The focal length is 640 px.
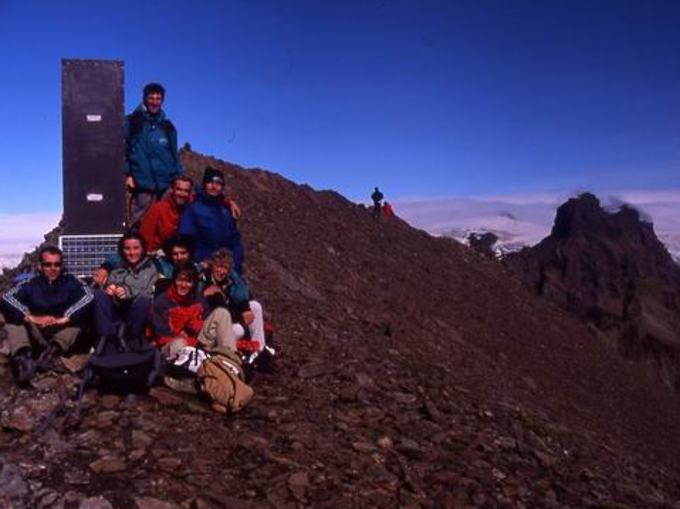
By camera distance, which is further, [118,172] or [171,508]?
[118,172]

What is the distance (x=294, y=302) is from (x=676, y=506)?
6066 millimetres

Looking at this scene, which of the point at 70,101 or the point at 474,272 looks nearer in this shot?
the point at 70,101

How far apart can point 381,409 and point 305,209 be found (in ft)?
46.1

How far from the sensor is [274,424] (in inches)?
229

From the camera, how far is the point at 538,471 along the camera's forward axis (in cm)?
605

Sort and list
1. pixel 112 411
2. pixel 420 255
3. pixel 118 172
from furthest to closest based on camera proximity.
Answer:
pixel 420 255 → pixel 118 172 → pixel 112 411

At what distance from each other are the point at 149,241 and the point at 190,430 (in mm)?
2624

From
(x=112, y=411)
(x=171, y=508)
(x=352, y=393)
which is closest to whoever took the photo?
(x=171, y=508)

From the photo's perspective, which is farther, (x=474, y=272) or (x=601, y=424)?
(x=474, y=272)

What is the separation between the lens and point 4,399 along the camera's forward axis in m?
5.68

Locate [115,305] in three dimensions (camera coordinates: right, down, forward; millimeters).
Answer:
(-2194, 502, 6373)

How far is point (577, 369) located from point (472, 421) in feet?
39.5

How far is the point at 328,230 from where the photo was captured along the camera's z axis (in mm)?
19246

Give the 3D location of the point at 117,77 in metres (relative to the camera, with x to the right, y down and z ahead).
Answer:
(-2.72, -2.17, 7.99)

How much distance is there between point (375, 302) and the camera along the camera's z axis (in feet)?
46.6

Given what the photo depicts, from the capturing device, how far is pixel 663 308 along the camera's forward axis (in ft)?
157

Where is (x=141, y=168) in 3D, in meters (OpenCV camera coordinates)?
(-2.49, -1.09, 8.18)

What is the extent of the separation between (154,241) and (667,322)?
45736mm

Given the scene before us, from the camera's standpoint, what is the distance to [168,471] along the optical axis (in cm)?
477

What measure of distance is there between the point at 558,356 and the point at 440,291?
12.5 ft

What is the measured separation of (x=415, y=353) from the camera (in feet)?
33.5

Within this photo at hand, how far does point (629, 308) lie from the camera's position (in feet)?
137
